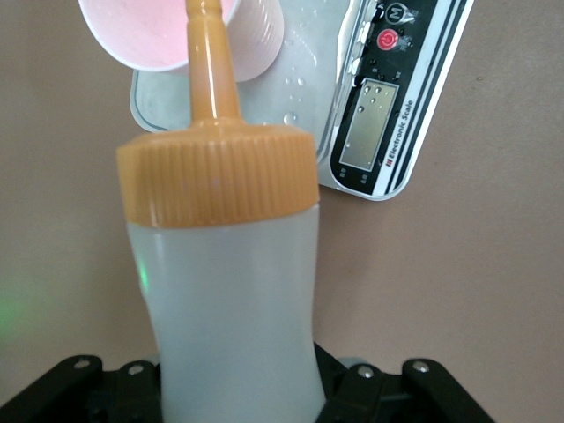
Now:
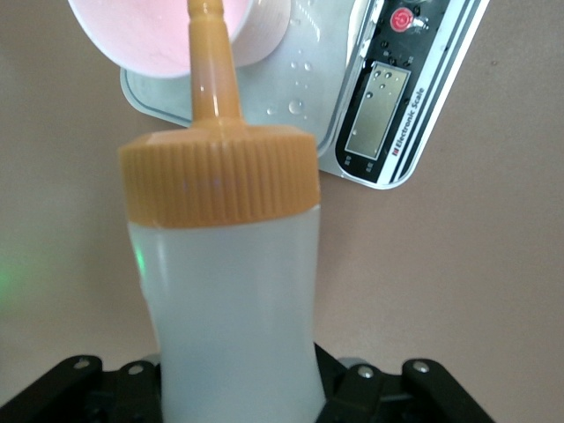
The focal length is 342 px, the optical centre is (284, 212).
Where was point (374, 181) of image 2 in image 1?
[370, 192]
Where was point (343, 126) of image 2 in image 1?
[336, 139]
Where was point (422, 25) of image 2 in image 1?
[407, 43]
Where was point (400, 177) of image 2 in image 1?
[395, 188]
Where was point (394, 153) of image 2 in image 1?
[387, 164]
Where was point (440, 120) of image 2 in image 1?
[431, 133]
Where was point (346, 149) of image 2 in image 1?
[341, 161]
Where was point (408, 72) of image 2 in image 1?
[396, 86]
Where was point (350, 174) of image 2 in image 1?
[345, 187]
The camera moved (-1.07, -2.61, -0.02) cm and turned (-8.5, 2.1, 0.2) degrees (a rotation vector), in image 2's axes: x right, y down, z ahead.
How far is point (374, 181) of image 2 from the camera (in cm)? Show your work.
In image 1: (370, 192)
Lens distortion: small
Corrected for the turn = (370, 192) rotated by (8.5, -2.1, -0.2) degrees = (358, 140)
Disparity in y = 140 - 181 = -41 px
Pixels from centre = 140 - 212 = -72 px
Depth = (focal length * move down - pixels from centre * move ahead) / disparity = (342 * (-2.61) - (-72) * (-0.02)) / (-41) = (-892.62 - 1.44) / (-41) = -894.06 / (-41) = 21.8 cm
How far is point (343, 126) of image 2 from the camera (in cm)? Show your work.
In image 1: (336, 139)
Lens distortion: small
Corrected for the turn = (336, 139) rotated by (8.5, -2.1, -0.2) degrees = (325, 84)
Disparity in y = 84 - 126 = -42 px
Pixels from centre = 84 - 212 = -128 px
Depth = (focal length * move down - pixels from centre * move ahead) / disparity = (342 * (-2.61) - (-128) * (-0.02)) / (-42) = (-892.62 - 2.56) / (-42) = -895.18 / (-42) = 21.3 cm
